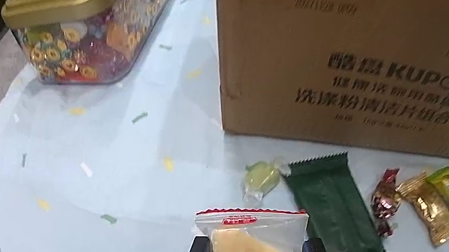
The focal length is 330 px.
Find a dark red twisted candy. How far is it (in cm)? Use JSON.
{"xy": [386, 201], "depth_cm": 22.3}
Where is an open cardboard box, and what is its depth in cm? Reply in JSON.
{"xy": [370, 34], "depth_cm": 16.6}
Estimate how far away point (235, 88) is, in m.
0.216
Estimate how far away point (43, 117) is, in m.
0.269
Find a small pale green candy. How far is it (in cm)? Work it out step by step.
Pixel: (262, 181)
Opposite edges: (262, 161), (262, 200)
Size in the image = 200 − 161 = 39 px
Actual size ≈ 2.9 cm
Depth = focal length × actual size ÷ size in the image = 330 × 2.9 ÷ 39 = 24.5 cm
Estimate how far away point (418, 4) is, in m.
0.143
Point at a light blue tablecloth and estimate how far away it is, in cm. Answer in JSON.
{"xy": [72, 174], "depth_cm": 24.1}
